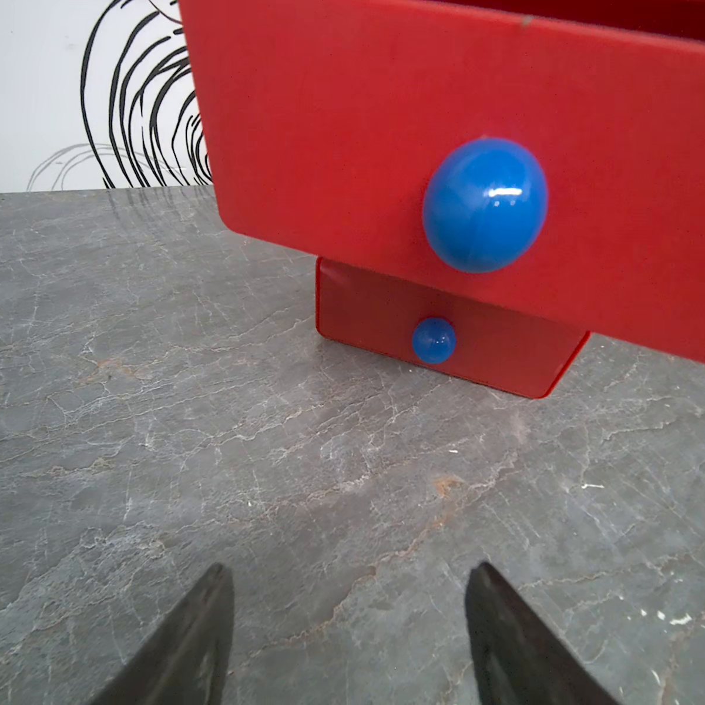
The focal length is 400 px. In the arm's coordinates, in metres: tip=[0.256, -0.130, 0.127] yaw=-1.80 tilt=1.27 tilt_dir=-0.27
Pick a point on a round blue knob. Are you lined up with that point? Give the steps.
Round blue knob: pixel (486, 194)
Going straight down, the gripper lands at: (316, 678)
Gap right in the image ≈ 0.026 m
Gap up in the image ≈ 0.057 m
Image right, in the arm's axes = (cos(yaw), sin(yaw)) = (cos(-1.80), sin(-1.80)) = (-0.227, -0.974)
Image up, in the arm's axes = (-sin(yaw), cos(yaw)) = (0.974, -0.227)
Move = gap right * image right + gap up * image up = 0.026 * (-0.227, -0.974) + 0.057 * (0.974, -0.227) = (0.050, -0.038) m
Goal = tip + move = (0.256, -0.130) + (0.050, -0.038) = (0.306, -0.168) m
Distance to move = sqrt(0.050^2 + (-0.038)^2) = 0.063 m
Lined up (within 0.02 m)? 0.063 >= 0.02, so no
